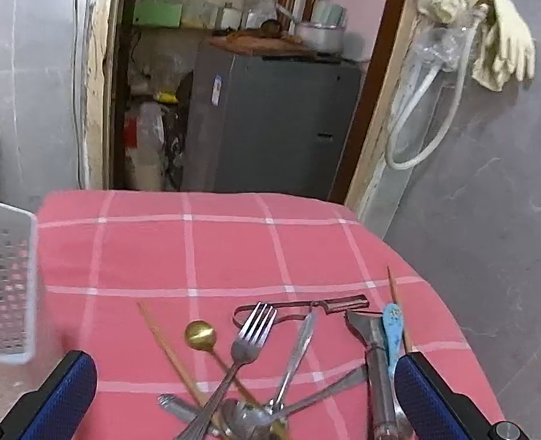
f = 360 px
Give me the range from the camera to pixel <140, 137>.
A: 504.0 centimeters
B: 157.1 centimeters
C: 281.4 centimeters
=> B: 157.1 centimeters
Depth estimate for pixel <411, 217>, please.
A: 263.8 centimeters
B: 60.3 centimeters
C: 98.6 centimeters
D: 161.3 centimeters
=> C: 98.6 centimeters
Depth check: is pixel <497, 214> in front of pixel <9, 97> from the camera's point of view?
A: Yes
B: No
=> B: No
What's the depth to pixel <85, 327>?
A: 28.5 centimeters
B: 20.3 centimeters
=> A: 28.5 centimeters
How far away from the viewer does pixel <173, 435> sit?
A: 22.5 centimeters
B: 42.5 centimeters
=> A: 22.5 centimeters
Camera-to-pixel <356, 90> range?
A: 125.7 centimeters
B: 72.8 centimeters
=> A: 125.7 centimeters
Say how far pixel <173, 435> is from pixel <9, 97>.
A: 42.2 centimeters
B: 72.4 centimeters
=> B: 72.4 centimeters
